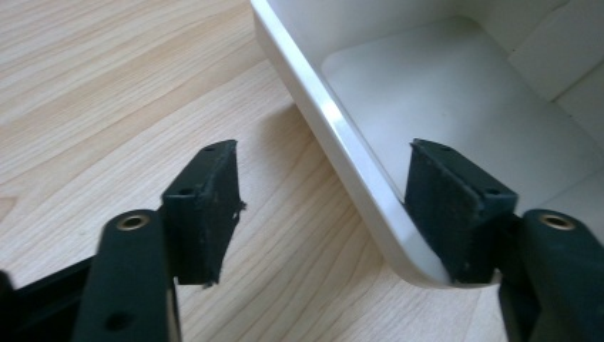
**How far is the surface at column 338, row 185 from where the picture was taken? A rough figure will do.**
Roughly 16 centimetres.

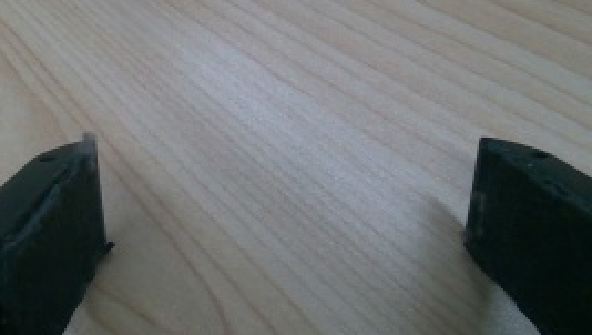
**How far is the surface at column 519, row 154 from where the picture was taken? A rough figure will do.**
Roughly 9 centimetres.

